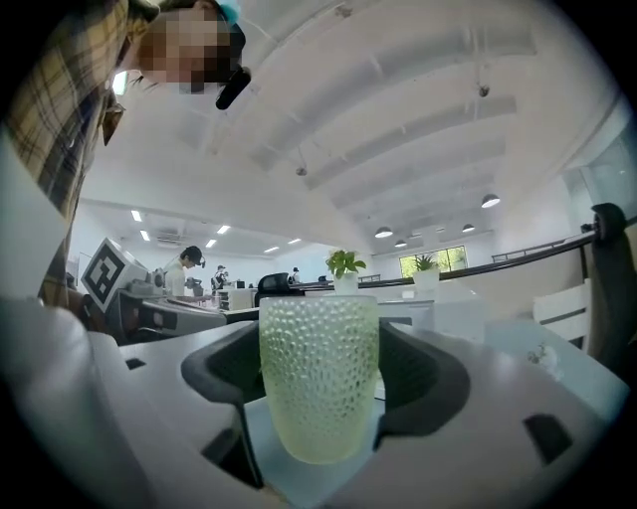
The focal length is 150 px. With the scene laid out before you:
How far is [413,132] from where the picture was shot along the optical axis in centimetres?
230.0

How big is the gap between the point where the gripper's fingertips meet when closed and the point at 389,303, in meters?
0.226

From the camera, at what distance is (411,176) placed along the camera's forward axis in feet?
11.202

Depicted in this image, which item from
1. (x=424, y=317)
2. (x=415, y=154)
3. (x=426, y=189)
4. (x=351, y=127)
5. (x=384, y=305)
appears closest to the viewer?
(x=424, y=317)

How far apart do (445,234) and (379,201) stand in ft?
9.875

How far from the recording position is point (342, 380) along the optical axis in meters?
0.073

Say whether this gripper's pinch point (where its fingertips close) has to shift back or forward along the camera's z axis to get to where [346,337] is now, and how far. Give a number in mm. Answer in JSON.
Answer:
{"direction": "back", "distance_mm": 29}

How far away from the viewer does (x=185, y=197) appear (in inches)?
75.52

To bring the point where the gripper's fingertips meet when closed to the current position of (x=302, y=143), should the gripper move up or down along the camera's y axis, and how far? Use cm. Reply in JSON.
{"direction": "up", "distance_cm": 214.7}

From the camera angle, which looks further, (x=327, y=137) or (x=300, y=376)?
(x=327, y=137)

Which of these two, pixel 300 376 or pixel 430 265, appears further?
pixel 430 265

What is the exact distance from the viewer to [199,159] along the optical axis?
6.732 feet

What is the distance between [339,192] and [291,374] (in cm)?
454.2

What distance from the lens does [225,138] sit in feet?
6.488

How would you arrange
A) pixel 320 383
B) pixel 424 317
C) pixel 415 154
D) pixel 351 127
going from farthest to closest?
pixel 415 154 → pixel 351 127 → pixel 424 317 → pixel 320 383

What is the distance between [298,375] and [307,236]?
3926 mm

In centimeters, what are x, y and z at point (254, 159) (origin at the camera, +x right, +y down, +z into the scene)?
(-138.0, -194.3, 277.0)

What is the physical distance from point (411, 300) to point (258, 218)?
10.474 feet

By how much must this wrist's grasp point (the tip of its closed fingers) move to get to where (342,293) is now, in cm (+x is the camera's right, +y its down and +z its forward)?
(7.3, 6.7, 29.5)

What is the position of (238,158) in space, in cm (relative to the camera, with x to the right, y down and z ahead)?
(-166.3, -190.0, 259.4)

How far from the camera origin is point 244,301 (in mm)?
1491

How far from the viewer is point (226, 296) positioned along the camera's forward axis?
1.504 meters

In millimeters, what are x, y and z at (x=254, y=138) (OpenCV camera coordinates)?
(-1181, -2044, 2239)

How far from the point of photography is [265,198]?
3114 mm

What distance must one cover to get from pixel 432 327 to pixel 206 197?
10.291ft

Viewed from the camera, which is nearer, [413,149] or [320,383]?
[320,383]

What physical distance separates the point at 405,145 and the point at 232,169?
145.71 inches
